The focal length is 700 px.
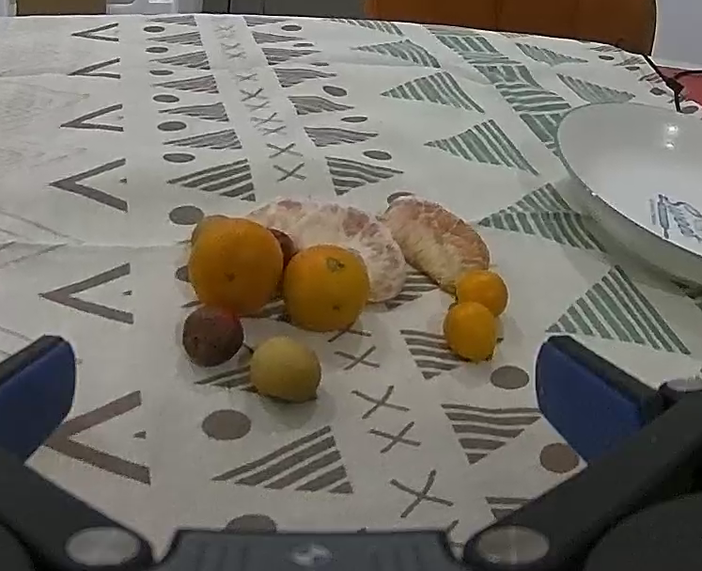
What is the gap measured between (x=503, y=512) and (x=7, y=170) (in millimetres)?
320

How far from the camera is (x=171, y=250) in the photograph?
351 millimetres

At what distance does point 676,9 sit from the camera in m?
1.277

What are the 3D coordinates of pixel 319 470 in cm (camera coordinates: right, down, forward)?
(-1.1, 7.0, 25.9)

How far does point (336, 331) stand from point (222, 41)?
13.78 inches

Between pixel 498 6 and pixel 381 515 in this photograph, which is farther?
pixel 498 6

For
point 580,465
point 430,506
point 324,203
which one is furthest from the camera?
point 324,203

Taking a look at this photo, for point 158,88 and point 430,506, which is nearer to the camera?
point 430,506

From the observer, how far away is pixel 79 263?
32.9 cm

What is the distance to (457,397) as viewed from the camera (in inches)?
11.70

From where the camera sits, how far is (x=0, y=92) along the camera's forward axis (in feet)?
1.484

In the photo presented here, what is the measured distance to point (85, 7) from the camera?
5.303ft

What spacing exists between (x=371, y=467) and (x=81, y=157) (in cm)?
25.5

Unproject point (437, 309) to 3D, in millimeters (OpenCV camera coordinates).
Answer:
(42, 12, 344)

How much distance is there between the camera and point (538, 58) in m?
0.649

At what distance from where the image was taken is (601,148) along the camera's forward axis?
461mm

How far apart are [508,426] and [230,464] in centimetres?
11.6

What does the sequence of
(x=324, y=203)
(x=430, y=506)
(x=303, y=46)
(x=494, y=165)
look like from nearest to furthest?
1. (x=430, y=506)
2. (x=324, y=203)
3. (x=494, y=165)
4. (x=303, y=46)

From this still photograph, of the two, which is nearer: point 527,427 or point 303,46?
point 527,427

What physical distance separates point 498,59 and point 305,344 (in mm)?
418

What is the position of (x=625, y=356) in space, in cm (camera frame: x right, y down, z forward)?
(13.7, 3.8, 33.1)

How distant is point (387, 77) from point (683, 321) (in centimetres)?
31.1

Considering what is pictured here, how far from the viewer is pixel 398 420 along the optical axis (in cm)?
28.3
